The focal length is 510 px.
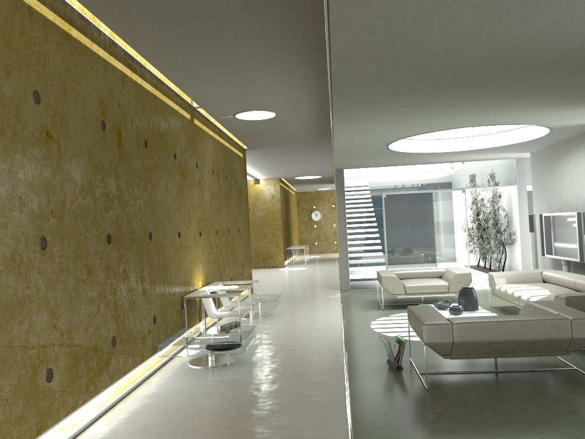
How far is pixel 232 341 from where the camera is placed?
533cm

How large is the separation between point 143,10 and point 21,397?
9.90 feet

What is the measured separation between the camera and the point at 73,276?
3.83 metres

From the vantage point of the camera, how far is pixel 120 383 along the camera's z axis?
4.62 meters

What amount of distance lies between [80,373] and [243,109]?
4.88 m

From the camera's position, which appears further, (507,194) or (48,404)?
(507,194)

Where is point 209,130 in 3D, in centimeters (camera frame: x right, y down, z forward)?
(-137, -147, 834)

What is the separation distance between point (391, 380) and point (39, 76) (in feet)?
12.6

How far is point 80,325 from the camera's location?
389 cm

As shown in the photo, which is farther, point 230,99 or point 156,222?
point 230,99

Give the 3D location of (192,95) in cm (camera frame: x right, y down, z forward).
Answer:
(-134, -166, 677)

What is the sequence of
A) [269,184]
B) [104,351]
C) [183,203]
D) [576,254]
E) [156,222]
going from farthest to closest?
[269,184]
[576,254]
[183,203]
[156,222]
[104,351]

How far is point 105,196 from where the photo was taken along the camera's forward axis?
4.43m

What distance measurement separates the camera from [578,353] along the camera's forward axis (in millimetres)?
5261

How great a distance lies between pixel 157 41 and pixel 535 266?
26.1ft

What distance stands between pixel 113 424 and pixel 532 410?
321 cm

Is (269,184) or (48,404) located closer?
(48,404)

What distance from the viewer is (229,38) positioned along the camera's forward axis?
190 inches

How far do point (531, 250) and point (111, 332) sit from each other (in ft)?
26.4

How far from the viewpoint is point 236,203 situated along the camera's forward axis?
33.8 feet

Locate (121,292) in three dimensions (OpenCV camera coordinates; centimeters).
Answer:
(-157, 67, 466)

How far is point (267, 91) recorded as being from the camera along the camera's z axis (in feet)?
22.3

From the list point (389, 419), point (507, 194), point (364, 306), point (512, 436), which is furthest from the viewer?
point (507, 194)
